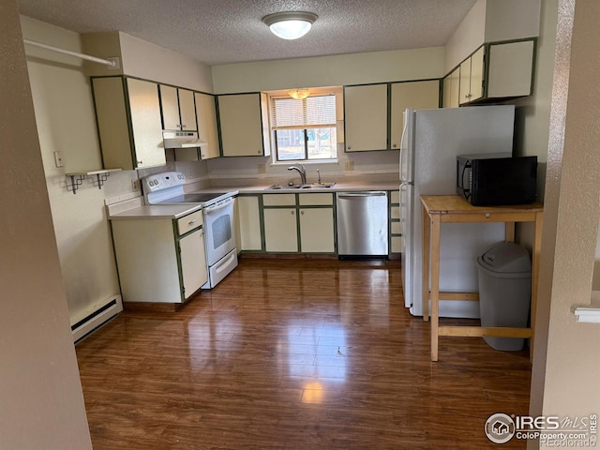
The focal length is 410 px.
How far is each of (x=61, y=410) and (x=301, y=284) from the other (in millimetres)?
3157

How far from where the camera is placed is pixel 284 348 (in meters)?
2.89

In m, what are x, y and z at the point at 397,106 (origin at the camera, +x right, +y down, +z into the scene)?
(1.11, -1.35, 4.68)

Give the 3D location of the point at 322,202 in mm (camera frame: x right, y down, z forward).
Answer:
(265, -254, 4746)

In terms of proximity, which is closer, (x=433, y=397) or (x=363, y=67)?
(x=433, y=397)

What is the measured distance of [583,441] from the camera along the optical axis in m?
1.22

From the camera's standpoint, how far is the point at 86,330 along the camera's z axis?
323cm

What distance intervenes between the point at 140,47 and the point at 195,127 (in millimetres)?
1084

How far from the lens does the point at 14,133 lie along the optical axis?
0.94 metres

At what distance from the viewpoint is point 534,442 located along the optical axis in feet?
4.16

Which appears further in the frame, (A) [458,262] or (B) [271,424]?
(A) [458,262]

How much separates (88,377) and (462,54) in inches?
150

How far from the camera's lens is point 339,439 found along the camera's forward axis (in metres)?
1.99

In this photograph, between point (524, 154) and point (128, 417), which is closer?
point (128, 417)

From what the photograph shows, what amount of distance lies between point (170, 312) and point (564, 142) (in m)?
3.26

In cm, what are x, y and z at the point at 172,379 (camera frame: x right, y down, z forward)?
(-80, 97, 258)

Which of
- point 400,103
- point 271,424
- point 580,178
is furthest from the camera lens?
point 400,103

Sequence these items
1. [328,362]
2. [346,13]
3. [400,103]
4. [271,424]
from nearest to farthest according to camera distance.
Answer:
[271,424], [328,362], [346,13], [400,103]

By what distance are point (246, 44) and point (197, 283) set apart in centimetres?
236

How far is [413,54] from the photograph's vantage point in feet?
15.1

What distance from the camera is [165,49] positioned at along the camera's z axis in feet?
13.1

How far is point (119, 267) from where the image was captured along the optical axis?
364 cm

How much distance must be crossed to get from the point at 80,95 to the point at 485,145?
3.12 metres
